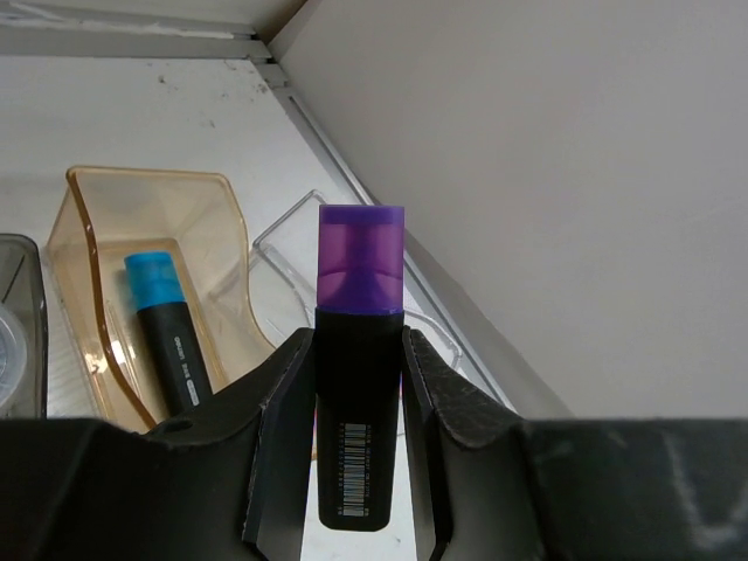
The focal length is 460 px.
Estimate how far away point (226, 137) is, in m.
0.358
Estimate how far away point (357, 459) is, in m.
0.141
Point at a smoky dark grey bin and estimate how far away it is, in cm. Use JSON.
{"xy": [21, 304], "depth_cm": 16.5}
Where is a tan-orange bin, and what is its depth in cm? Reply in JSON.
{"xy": [82, 251], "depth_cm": 19.3}
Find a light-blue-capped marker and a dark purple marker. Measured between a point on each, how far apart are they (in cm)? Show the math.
Light-blue-capped marker: at (164, 327), depth ≈ 23.9 cm
Dark purple marker: at (361, 281), depth ≈ 13.5 cm
Difference across the image ≈ 11.0 cm
Depth difference = 23.9 - 13.5 = 10.4 cm
Straight-line distance = √(difference across the image² + depth difference²) = √(11.0² + 10.4²) = 15.1 cm
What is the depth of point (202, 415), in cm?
7.8
